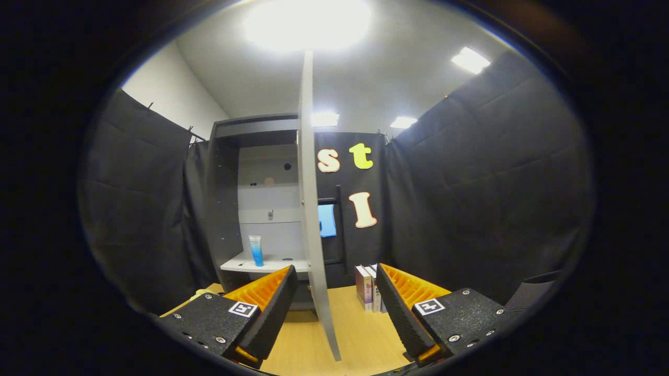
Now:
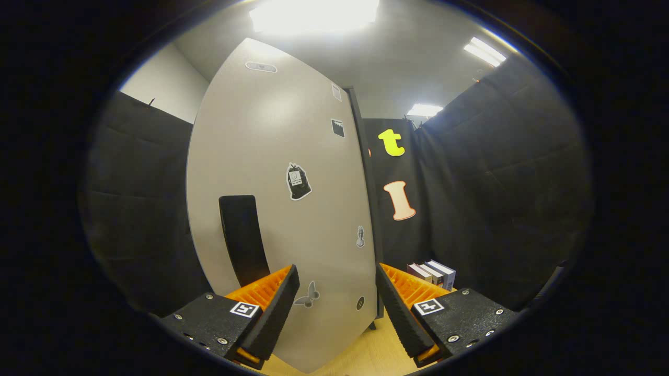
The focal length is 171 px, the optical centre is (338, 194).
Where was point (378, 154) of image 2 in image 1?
[347, 166]
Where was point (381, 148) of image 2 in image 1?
[350, 160]
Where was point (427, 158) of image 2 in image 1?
[394, 171]
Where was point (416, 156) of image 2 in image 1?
[384, 169]
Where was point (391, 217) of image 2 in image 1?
[353, 225]
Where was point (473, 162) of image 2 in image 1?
[433, 176]
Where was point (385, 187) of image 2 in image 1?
[350, 197]
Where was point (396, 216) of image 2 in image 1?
[358, 224]
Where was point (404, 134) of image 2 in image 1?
[375, 148]
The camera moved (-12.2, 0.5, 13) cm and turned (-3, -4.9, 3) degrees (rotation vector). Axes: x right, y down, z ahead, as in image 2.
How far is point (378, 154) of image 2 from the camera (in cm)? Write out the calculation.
In image 1: (347, 166)
Lens distortion: too large to triangulate
Estimated depth ≈ 120.0 cm
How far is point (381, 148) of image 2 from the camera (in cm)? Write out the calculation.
In image 1: (350, 160)
Lens distortion: too large to triangulate
Estimated depth ≈ 121.1 cm
